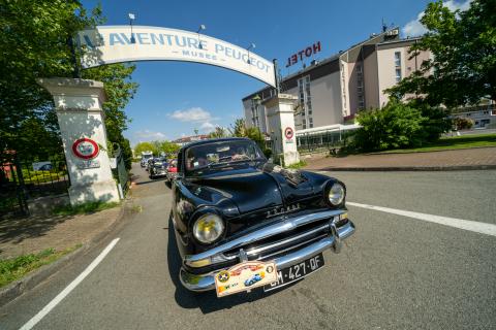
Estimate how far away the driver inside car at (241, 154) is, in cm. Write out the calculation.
Edges: (231, 157), (249, 157)
Physical size ≈ 31.2 cm
Size in pixels = 249 - 231 = 18 px
Focal length ≈ 210 px
Distance from the camera = focal length × physical size / size in pixels = 210 × 31.2 / 18 = 364.0 cm
